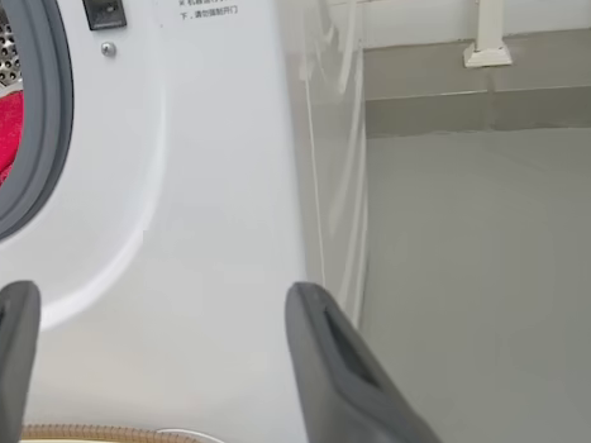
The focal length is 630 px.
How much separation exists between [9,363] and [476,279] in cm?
79.4

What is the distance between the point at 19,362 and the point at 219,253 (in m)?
0.31

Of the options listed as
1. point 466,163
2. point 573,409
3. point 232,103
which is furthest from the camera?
point 466,163

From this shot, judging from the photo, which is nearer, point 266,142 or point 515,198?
point 266,142

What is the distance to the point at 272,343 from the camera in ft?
1.42

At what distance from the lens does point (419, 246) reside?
2.928 feet

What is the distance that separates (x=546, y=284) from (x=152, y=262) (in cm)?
55.7

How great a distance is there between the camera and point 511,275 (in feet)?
2.72

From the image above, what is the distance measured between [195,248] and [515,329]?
475 millimetres

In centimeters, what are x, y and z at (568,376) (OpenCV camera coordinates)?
(26.2, 15.3, 69.6)

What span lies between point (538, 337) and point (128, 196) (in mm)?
517

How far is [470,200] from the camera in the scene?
0.96m

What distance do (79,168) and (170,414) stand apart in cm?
22.0

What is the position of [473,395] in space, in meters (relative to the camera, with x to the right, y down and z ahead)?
(0.173, 0.174, 0.686)

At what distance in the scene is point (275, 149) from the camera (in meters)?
0.35

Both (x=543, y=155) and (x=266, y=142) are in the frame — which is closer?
(x=266, y=142)

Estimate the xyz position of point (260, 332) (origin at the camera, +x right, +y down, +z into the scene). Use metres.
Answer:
(-0.024, 0.075, 0.428)

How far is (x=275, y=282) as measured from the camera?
1.315ft

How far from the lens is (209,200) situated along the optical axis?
37.1 centimetres

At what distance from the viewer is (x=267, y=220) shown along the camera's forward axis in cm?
37.3

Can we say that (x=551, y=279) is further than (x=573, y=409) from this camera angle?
Yes

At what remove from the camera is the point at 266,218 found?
37.2cm

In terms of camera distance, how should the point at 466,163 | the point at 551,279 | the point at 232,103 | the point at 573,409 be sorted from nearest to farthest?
1. the point at 232,103
2. the point at 573,409
3. the point at 551,279
4. the point at 466,163
